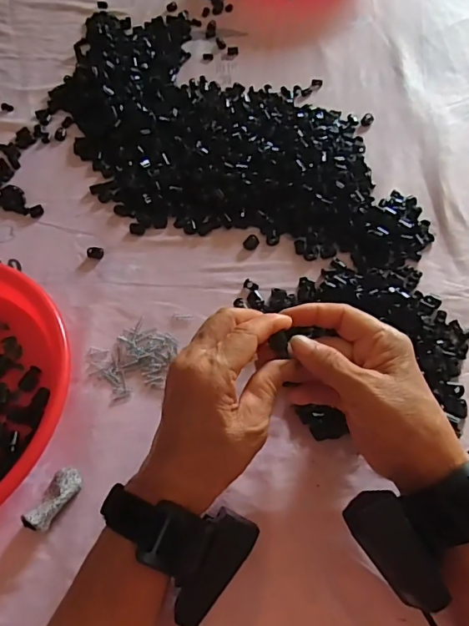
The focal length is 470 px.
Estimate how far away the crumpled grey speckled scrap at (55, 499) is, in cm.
34.4
